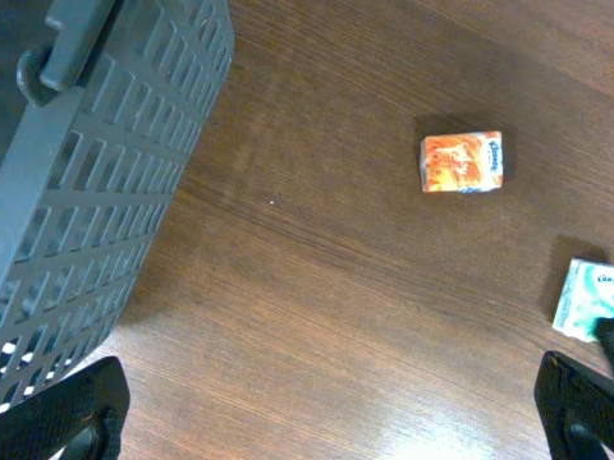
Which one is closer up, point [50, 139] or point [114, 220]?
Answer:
point [50, 139]
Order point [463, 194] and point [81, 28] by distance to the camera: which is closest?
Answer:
point [81, 28]
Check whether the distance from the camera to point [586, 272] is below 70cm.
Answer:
yes
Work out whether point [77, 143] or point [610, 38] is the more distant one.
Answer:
point [610, 38]
